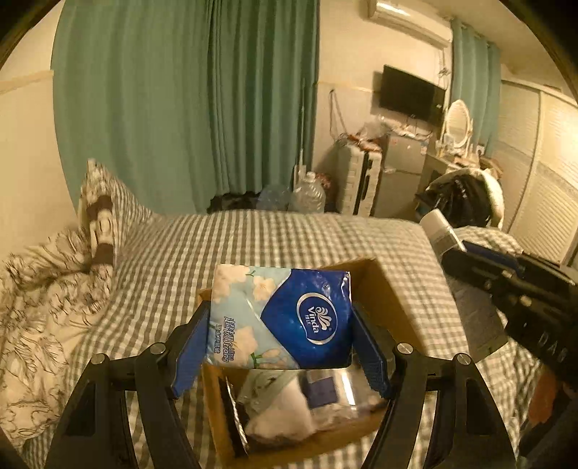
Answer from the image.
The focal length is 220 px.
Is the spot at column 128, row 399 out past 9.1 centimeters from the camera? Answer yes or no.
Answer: Yes.
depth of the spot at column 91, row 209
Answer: Roughly 28.6 centimeters from the viewpoint.
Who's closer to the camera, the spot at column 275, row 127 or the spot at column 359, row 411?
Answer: It looks like the spot at column 359, row 411 is nearer.
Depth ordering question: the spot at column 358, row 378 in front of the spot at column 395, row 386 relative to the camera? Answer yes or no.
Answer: No.
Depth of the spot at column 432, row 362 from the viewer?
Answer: Approximately 6.4 centimeters.
